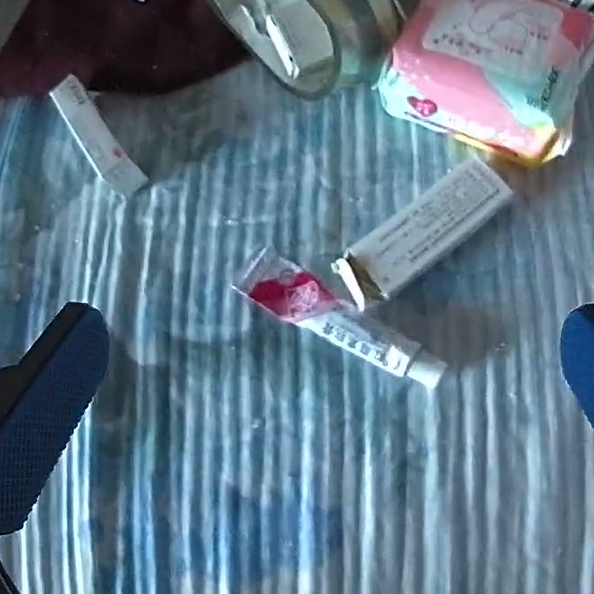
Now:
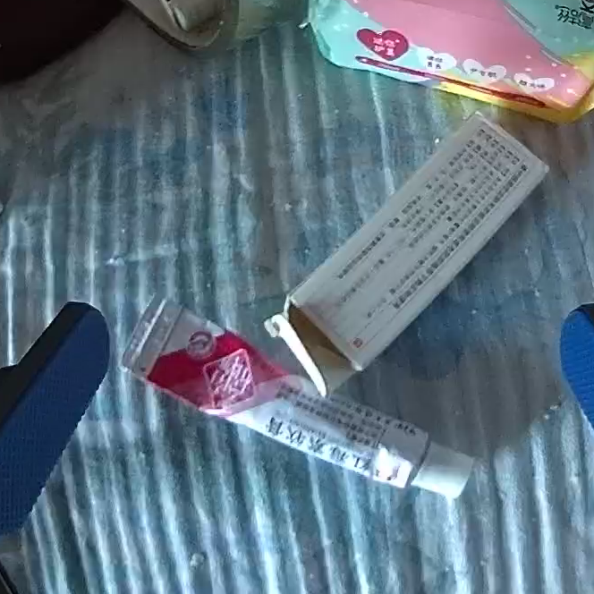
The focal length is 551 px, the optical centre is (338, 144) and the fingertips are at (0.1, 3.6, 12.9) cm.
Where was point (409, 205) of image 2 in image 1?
[426, 204]
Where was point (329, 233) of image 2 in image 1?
[375, 218]
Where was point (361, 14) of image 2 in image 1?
[411, 87]
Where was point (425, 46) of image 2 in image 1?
[447, 110]
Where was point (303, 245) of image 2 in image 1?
[358, 224]
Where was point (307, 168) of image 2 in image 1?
[365, 177]
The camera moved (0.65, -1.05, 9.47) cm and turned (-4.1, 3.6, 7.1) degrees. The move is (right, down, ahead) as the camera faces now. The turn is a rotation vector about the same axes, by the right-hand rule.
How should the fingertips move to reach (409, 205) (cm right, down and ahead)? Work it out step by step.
In image 1: (426, 204)
Lens distortion: small
Corrected for the turn = (426, 204) rotated by (4.1, -3.6, -7.1) degrees = (395, 155)
Disparity in y = 155 - 205 = -50 px
Pixels from centre = 155 - 144 = 11 px
Depth = (focal length * move down - pixels from centre * move ahead) / disparity = (551 * (-1.05) - 11 * 9.47) / (-50) = (-578.55 - 104.17) / (-50) = -682.72 / (-50) = 13.7 cm
Right of the camera = (x - centre x) * depth / focal length = (409 - 338) * 13.7 / 551 = 1.8 cm
Down from the camera = (y - centre y) * depth / focal length = (205 - 144) * 13.7 / 551 = 1.5 cm
Offset = (right, down, depth) - fingertips = (1.8, 1.5, 13.7) - (0.1, 3.6, 12.9) = (1.7, -2.1, 0.8) cm
Would the fingertips close on that exact spot? no
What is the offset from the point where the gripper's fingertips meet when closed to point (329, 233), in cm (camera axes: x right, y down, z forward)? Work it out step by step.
In image 1: (375, 218)
Lens distortion: small
Corrected for the turn = (375, 218) rotated by (4.1, -3.6, -7.1) degrees = (347, 175)
Disparity in y = 175 - 233 = -58 px
Pixels from centre = 175 - 144 = 31 px
Depth = (focal length * move down - pixels from centre * move ahead) / disparity = (551 * (-1.05) - 31 * 9.47) / (-58) = (-578.55 - 293.57) / (-58) = -872.12 / (-58) = 15.0 cm
Right of the camera = (x - centre x) * depth / focal length = (329 - 338) * 15.0 / 551 = -0.2 cm
Down from the camera = (y - centre y) * depth / focal length = (233 - 144) * 15.0 / 551 = 2.4 cm
Offset = (right, down, depth) - fingertips = (-0.2, 2.4, 15.0) - (0.1, 3.6, 12.9) = (-0.3, -1.2, 2.1) cm
Would the fingertips close on that exact spot? no
